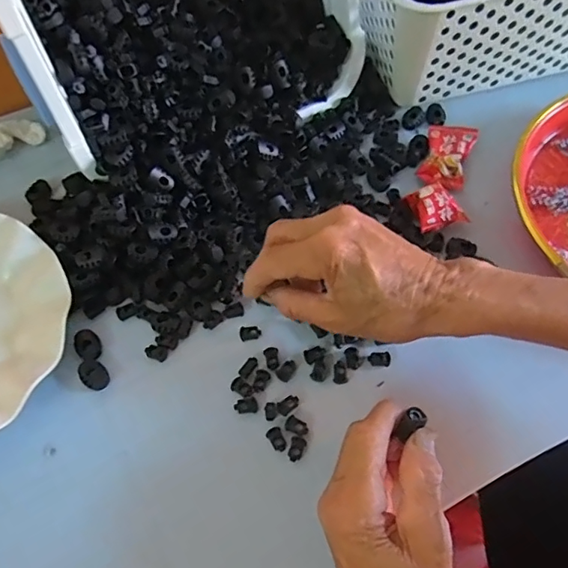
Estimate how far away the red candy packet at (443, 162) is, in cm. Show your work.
Endpoints: (466, 127), (448, 189)
Actual size ~ 5.5 cm
Size in the image = sqrt((466 - 448)**2 + (189 - 127)**2) = 65 px
Focal length ~ 510 px
Distance = focal length * actual size / size in the image = 510 * 5.5 / 65 = 43.2 cm
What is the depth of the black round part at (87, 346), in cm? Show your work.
Endpoints: (87, 329), (87, 360)
Actual size ~ 2.2 cm
Size in the image = 360 - 329 = 31 px
Distance = focal length * actual size / size in the image = 510 * 2.2 / 31 = 36.2 cm
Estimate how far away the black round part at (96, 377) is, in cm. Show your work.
Endpoints: (78, 375), (109, 375)
Actual size ~ 2.1 cm
Size in the image = 109 - 78 = 31 px
Distance = focal length * actual size / size in the image = 510 * 2.1 / 31 = 34.5 cm
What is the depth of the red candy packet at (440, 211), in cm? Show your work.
Endpoints: (423, 186), (445, 227)
Actual size ~ 3.6 cm
Size in the image = sqrt((445 - 423)**2 + (227 - 186)**2) = 47 px
Distance = focal length * actual size / size in the image = 510 * 3.6 / 47 = 39.1 cm
